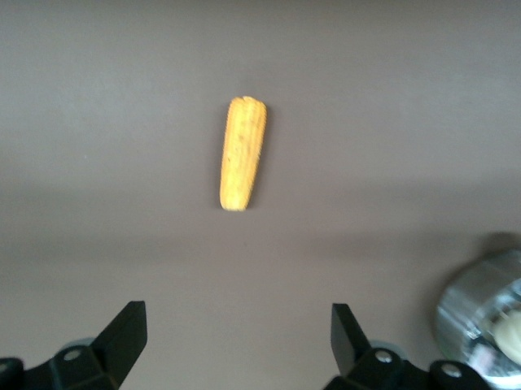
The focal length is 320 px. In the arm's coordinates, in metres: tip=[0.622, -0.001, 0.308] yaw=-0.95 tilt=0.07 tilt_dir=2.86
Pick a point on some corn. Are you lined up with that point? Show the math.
Corn: pixel (247, 111)
Spot straight below the gripper: (265, 202)
Error right in the picture ~ -0.020 m
Error up in the picture ~ 0.129 m
Picture right, in the arm's axes = (cos(yaw), sin(yaw)) = (cos(-0.95), sin(-0.95)) = (0.582, -0.813)
Picture up, in the arm's axes = (-sin(yaw), cos(yaw)) = (0.813, 0.582)
Move = error right * picture right + error up * picture up = -0.020 * (0.582, -0.813) + 0.129 * (0.813, 0.582) = (0.093, 0.091) m
Target = tip + move = (0.622, -0.001) + (0.093, 0.091) = (0.715, 0.090) m
Length of the move = sqrt(0.093**2 + 0.091**2) = 0.130 m
Lined up (within 0.02 m)? 0.130 >= 0.02, so no
